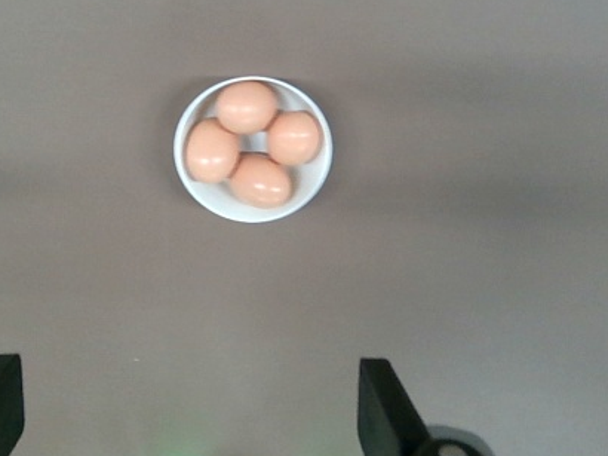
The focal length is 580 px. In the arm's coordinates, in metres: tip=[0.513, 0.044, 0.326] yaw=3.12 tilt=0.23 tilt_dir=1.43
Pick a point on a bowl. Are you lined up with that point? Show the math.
Bowl: pixel (215, 196)
Going straight down, the gripper lands at: (224, 113)
Gap right in the image ≈ -0.009 m
Gap up in the image ≈ -0.073 m
Image right, in the arm's axes = (cos(yaw), sin(yaw)) = (cos(3.12), sin(3.12)) = (-1.000, 0.022)
Image up, in the arm's axes = (-sin(yaw), cos(yaw)) = (-0.022, -1.000)
Move = gap right · image right + gap up · image up = -0.009 · (-1.000, 0.022) + (-0.073) · (-0.022, -1.000) = (0.011, 0.073) m
Target = tip + move = (0.513, 0.044) + (0.011, 0.073) = (0.524, 0.117) m
Distance to move = √(0.011² + 0.073²) = 0.074 m
Lined up (within 0.02 m)? 0.074 ≥ 0.02, so no
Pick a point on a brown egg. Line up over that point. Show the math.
Brown egg: pixel (261, 181)
Going straight down, the gripper lands at: (224, 113)
Gap right in the image ≈ 0.027 m
Gap up in the image ≈ -0.055 m
Image right, in the arm's axes = (cos(yaw), sin(yaw)) = (cos(3.12), sin(3.12)) = (-1.000, 0.022)
Image up, in the arm's axes = (-sin(yaw), cos(yaw)) = (-0.022, -1.000)
Move = gap right · image right + gap up · image up = 0.027 · (-1.000, 0.022) + (-0.055) · (-0.022, -1.000) = (-0.026, 0.056) m
Target = tip + move = (0.513, 0.044) + (-0.026, 0.056) = (0.487, 0.100) m
Distance to move = √((-0.026)² + 0.056²) = 0.062 m
Already lined up (within 0.02 m)? 0.062 ≥ 0.02, so no
